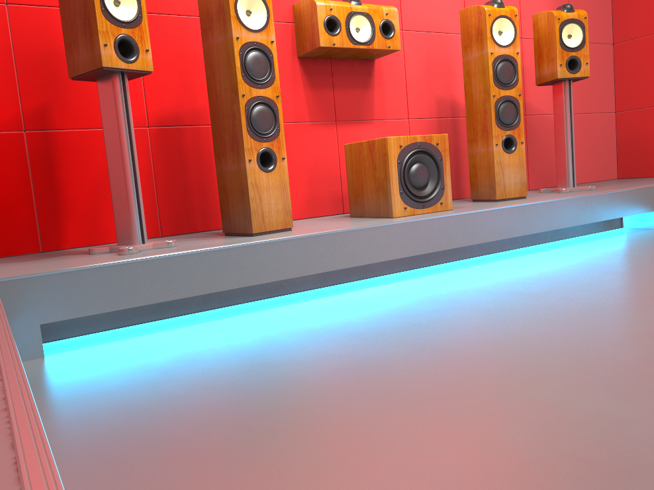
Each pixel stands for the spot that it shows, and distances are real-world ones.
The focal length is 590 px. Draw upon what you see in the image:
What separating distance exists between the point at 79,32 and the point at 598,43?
12.1ft

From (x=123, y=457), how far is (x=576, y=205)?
103 inches

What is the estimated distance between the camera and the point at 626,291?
6.29 feet

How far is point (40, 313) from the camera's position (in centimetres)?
173

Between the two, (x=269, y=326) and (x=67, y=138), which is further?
(x=67, y=138)

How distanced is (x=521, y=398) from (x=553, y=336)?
1.41ft

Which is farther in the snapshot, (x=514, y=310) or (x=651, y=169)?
(x=651, y=169)

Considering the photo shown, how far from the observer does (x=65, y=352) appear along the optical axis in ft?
5.83

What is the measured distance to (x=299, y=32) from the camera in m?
2.96

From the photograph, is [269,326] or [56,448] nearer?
[56,448]

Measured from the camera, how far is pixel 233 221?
2407 mm

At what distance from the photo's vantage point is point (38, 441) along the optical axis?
0.50 m

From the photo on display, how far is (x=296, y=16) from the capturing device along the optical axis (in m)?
2.96

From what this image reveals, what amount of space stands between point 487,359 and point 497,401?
0.83 ft

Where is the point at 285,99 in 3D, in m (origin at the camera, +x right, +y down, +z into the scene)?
(-0.21, -0.74, 2.99)

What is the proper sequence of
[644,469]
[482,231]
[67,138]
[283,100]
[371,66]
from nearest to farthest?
[644,469] → [67,138] → [482,231] → [283,100] → [371,66]

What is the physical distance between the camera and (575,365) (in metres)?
1.29

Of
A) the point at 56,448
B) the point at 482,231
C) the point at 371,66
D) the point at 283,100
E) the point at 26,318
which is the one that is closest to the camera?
the point at 56,448

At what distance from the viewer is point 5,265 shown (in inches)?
80.7

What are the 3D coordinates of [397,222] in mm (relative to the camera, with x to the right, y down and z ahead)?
(288, -92, 2401)

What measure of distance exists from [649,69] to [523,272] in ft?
8.74

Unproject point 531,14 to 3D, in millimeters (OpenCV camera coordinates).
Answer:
(1354, -1527, 3888)

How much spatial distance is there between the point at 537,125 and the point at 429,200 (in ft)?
5.55
